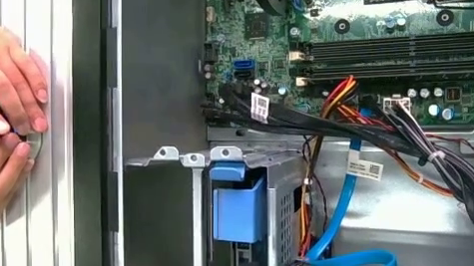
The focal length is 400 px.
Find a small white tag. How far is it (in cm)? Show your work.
Pixel: (361, 168)
Edge pixels: (347, 161), (382, 169)
Size in pixels = √((382 − 347)² + (169 − 161)²) = 36 px
Actual size ≈ 2.4 cm
Depth = focal length × actual size ÷ size in pixels = 400 × 2.4 ÷ 36 = 26.7 cm
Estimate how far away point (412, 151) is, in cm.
24.9
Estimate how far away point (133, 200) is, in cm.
22.6
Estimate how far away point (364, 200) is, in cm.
32.8
